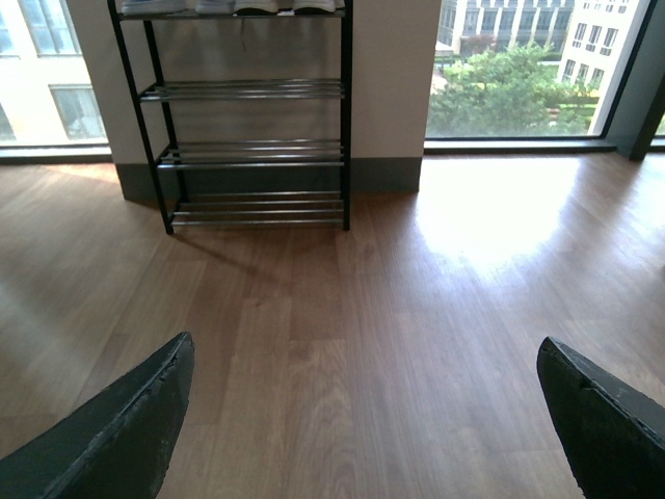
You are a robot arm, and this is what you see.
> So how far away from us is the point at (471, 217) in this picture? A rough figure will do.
Approx. 122 centimeters.
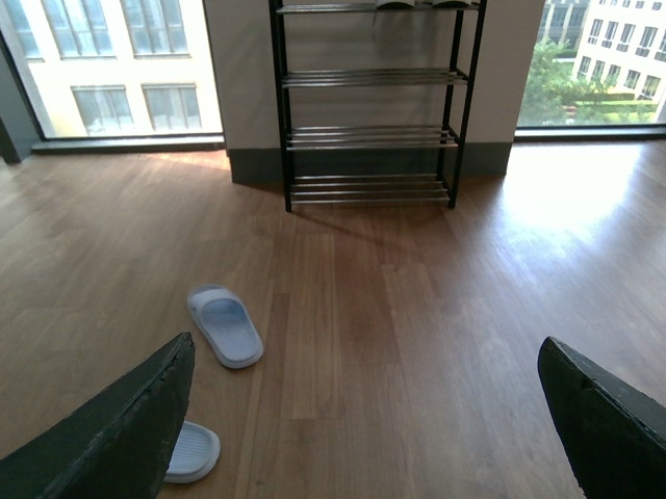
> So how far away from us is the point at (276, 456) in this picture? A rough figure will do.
Approx. 61 centimeters.
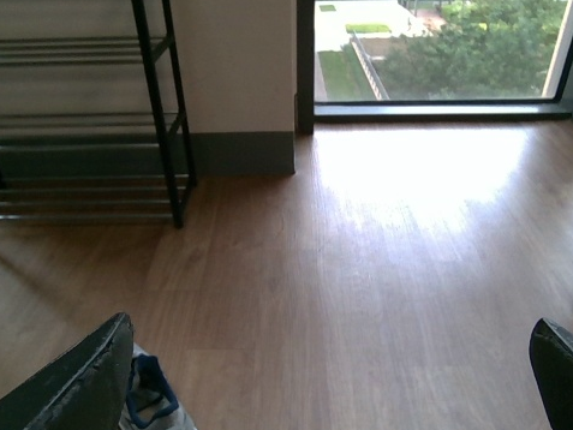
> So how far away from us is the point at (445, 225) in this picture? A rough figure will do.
Approx. 106 centimeters.
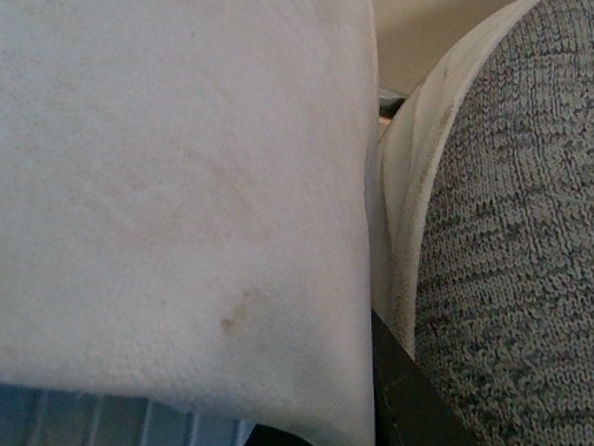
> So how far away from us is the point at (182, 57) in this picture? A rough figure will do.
Approx. 6 centimeters.
